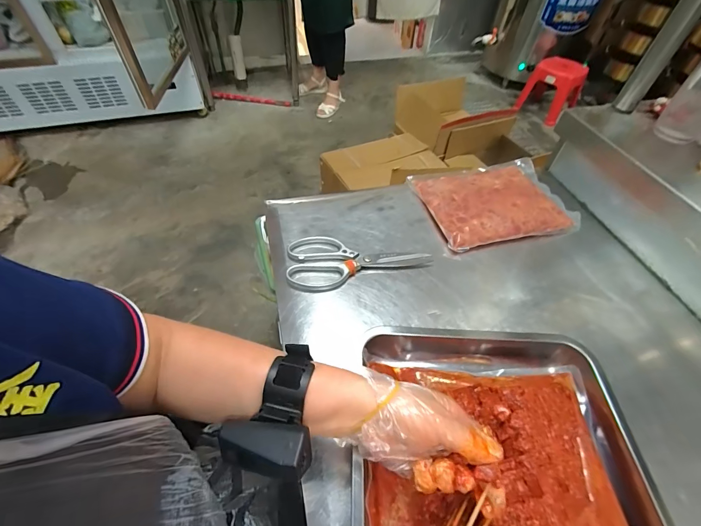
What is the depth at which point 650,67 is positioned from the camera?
60.2cm

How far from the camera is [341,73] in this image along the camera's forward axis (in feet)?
7.38

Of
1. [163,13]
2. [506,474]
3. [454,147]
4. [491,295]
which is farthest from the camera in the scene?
[163,13]

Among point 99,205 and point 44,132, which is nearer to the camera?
point 99,205

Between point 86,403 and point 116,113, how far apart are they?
2.43 meters

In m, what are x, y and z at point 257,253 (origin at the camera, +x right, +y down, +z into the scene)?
(-0.227, -0.022, 0.823)

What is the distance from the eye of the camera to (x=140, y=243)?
5.001 feet

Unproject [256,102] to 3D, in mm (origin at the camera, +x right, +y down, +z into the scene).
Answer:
(-657, -1127, 2353)

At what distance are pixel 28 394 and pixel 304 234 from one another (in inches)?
16.48

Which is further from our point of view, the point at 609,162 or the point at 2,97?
the point at 2,97

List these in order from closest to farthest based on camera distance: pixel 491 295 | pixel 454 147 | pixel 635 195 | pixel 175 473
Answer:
1. pixel 175 473
2. pixel 491 295
3. pixel 635 195
4. pixel 454 147

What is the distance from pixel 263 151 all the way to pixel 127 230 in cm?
77.4

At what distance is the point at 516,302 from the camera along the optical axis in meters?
0.50

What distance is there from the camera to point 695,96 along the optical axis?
1.831 ft

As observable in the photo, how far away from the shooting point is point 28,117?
194.0 cm

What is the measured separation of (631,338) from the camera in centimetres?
46.5

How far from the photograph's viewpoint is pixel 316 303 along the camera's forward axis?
481 mm

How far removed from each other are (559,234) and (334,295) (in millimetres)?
426

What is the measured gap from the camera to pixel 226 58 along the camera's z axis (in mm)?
2414

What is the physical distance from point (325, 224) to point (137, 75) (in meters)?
1.37

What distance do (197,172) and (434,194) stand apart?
1.56 meters

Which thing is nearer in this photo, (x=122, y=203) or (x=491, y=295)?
(x=491, y=295)

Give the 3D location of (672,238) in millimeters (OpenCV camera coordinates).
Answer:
(535, -41, 557)
